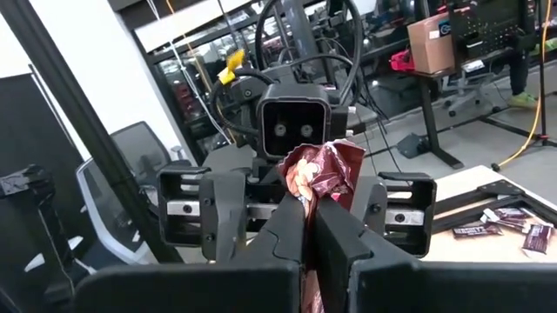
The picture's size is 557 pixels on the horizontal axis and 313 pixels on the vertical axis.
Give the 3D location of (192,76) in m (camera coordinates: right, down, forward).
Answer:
(-1.079, -0.959, 3.338)

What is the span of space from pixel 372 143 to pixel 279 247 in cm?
327.9

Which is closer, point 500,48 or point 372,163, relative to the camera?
point 500,48

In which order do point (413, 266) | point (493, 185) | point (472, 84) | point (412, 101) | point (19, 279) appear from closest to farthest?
point (413, 266) < point (493, 185) < point (19, 279) < point (472, 84) < point (412, 101)

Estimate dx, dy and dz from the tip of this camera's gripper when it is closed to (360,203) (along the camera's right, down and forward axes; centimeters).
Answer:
(3.3, 0.8, 5.1)

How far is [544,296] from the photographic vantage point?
0.035 metres

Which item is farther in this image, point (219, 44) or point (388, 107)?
point (388, 107)

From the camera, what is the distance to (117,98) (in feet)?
9.617

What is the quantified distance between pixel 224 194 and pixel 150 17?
360.1cm

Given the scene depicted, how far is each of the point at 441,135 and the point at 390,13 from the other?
1.519 m

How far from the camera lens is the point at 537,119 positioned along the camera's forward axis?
208.4 cm

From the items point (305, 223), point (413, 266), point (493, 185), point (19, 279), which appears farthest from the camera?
point (19, 279)

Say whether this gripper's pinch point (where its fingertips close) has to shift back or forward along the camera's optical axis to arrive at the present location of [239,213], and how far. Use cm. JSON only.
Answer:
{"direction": "forward", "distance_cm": 4.3}

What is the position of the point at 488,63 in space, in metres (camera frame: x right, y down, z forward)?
(1.430, -0.655, 1.950)

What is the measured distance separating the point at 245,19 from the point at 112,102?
5.542 feet

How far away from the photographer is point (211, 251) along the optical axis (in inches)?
7.10

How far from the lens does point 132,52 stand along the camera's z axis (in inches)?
124.20

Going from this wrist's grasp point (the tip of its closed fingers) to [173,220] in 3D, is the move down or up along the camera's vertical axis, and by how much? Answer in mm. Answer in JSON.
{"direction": "down", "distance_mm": 27}

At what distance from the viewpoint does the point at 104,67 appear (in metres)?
2.860

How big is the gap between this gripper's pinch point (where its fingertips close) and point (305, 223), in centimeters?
2.7

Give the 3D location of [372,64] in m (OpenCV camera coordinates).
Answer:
(1.074, -1.121, 3.424)

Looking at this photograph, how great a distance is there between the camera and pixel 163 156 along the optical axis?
10.792ft

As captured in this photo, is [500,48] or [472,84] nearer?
[500,48]

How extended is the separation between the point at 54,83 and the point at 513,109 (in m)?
3.472

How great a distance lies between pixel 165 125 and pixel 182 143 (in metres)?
0.293

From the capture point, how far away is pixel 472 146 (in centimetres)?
240.7

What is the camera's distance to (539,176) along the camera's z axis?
1.802 metres
